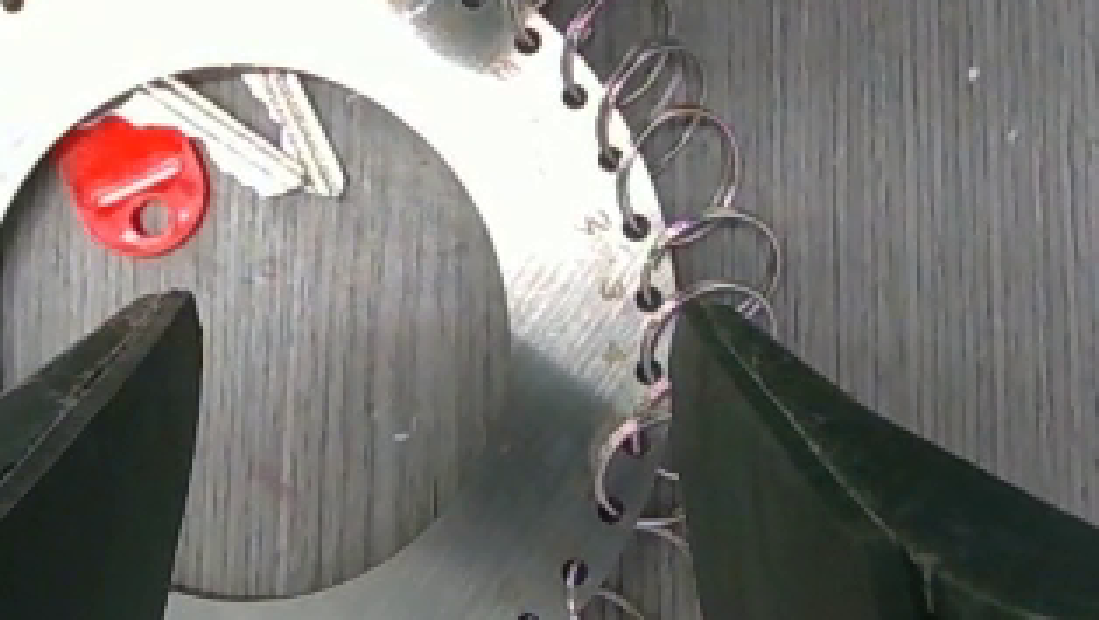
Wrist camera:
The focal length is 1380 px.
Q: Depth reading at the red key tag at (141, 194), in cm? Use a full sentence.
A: The distance from the camera to the red key tag at (141, 194) is 22.8 cm.
